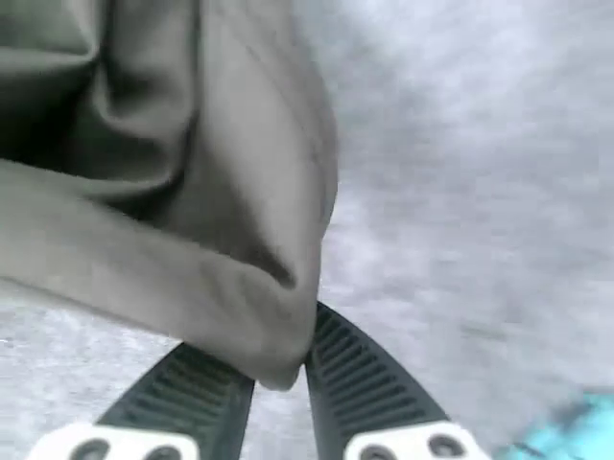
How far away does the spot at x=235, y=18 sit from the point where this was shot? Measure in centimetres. Roughly 15.1 centimetres.
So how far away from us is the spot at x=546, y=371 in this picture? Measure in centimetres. Roughly 22.7 centimetres.
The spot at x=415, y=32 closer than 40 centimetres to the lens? Yes.
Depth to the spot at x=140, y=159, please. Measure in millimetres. Roughly 165 millimetres.
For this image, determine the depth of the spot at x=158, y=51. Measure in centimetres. Roughly 15.4 centimetres.
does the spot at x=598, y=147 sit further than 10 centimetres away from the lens Yes.
